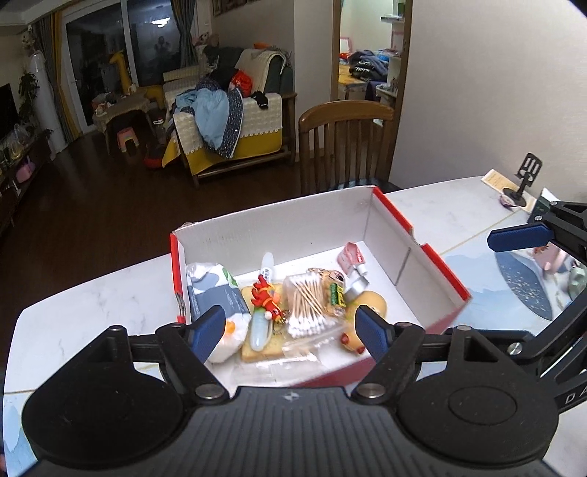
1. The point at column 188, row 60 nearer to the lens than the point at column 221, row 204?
no
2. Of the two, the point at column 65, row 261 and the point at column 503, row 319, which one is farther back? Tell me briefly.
That's the point at column 65, row 261.
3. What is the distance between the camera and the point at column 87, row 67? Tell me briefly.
2.63 m, roughly.
